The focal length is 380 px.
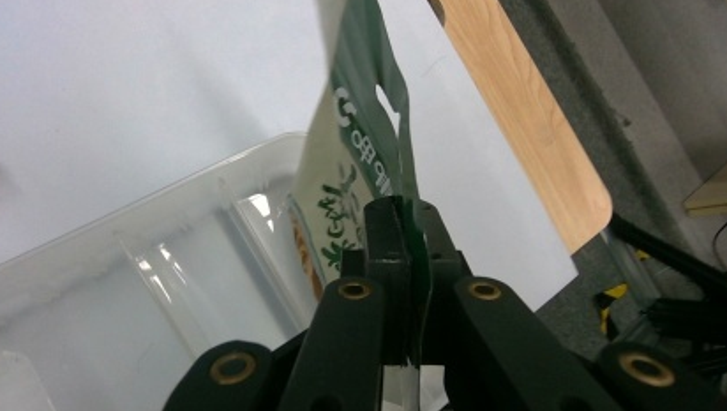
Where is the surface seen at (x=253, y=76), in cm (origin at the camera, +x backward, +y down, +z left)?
(-25.5, -8.6, 7.4)

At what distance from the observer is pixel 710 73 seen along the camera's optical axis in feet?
4.396

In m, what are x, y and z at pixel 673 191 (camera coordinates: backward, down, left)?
(-1.200, -0.045, -0.980)

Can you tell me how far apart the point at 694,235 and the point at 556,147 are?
122.0 centimetres

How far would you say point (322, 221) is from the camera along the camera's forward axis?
17.0 cm

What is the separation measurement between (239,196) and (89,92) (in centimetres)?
10.6

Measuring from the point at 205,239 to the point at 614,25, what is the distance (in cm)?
150.2

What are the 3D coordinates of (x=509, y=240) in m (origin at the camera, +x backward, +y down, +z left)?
(-0.292, 0.027, -0.111)

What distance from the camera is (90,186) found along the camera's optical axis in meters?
0.218

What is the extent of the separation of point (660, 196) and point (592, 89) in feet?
1.310

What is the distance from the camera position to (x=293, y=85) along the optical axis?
0.262m

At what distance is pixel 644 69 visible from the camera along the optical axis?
49.23 inches

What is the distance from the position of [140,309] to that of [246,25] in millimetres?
192

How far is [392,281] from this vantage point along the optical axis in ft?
0.262

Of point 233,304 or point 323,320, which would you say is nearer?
point 323,320

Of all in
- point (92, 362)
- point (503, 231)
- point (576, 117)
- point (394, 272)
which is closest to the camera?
point (394, 272)

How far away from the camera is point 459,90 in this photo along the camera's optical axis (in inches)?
11.85

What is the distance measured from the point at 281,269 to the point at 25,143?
158 millimetres

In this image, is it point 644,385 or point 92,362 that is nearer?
point 644,385

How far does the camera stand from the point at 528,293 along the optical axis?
29.0cm

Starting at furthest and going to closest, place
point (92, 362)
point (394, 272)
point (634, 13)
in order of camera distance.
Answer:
point (634, 13) → point (92, 362) → point (394, 272)

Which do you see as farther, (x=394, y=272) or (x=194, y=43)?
(x=194, y=43)

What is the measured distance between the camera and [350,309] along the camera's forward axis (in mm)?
66
